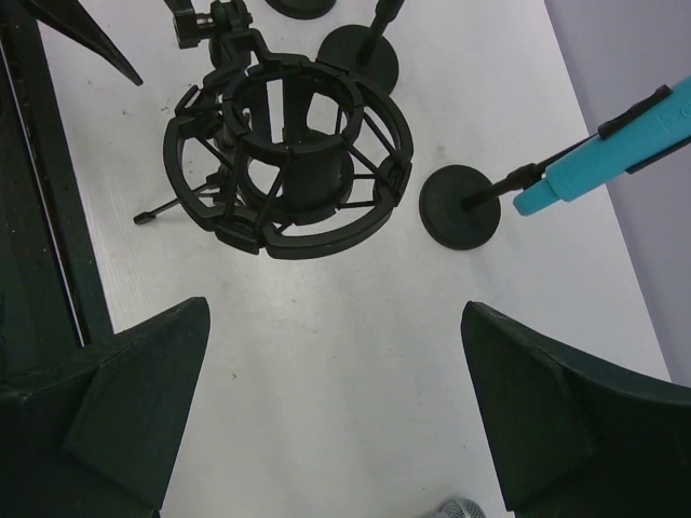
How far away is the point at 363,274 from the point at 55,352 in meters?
0.34

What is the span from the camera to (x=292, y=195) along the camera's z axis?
0.16 meters

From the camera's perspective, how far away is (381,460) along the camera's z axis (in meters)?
0.50

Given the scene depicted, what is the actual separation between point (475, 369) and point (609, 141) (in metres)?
0.23

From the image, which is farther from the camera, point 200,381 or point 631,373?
point 200,381

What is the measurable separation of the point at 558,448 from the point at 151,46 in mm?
573

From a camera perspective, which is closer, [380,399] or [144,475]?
[144,475]

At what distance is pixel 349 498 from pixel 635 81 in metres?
0.65

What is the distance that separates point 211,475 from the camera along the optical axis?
449mm

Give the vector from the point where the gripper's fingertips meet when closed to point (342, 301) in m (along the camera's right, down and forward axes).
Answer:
(0.002, 0.034, 0.364)

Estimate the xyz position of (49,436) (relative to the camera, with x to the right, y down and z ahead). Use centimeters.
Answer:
(-4.8, 2.9, 6.8)

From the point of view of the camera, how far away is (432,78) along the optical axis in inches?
23.28

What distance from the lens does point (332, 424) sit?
489 millimetres

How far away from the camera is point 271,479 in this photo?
0.46 metres

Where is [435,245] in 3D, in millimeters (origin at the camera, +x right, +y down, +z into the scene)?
(120, -16, 555)

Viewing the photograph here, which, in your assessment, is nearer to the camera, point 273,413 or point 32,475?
point 32,475

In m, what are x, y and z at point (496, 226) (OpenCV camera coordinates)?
(0.202, -0.042, 0.562)

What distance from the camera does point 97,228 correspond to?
45.6 centimetres

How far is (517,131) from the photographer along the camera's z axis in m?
0.61

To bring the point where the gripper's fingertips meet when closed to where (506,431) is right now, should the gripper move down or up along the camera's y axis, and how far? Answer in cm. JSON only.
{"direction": "down", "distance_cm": 2.6}

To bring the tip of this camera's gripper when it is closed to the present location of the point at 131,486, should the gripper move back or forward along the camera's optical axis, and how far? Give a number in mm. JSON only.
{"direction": "back", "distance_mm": 54}

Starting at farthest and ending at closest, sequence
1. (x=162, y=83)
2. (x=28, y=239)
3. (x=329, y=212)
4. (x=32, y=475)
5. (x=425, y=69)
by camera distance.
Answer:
1. (x=425, y=69)
2. (x=162, y=83)
3. (x=28, y=239)
4. (x=329, y=212)
5. (x=32, y=475)

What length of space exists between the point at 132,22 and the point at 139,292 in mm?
321

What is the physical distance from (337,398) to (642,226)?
0.51 meters

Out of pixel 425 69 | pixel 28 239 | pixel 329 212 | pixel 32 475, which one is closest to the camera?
pixel 32 475

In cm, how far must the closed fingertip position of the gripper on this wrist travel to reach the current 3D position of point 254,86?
9.4

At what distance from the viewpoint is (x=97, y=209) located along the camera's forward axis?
18.07 inches
